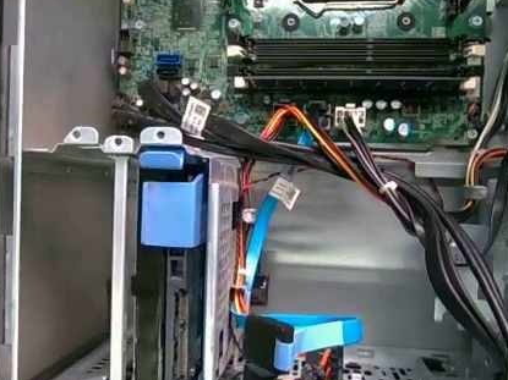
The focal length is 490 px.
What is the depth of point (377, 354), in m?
0.338
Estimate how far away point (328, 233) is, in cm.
34.4
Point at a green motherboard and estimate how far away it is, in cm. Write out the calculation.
Position in the image: (329, 11)
Endpoints: (123, 15), (484, 28)
Apparent size = √((484 − 123)² + (28 − 15)²) = 361 px
Physical size ≈ 24.2 cm
Depth = focal length × physical size ÷ apparent size = 490 × 24.2 ÷ 361 = 32.8 cm
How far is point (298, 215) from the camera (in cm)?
34.7
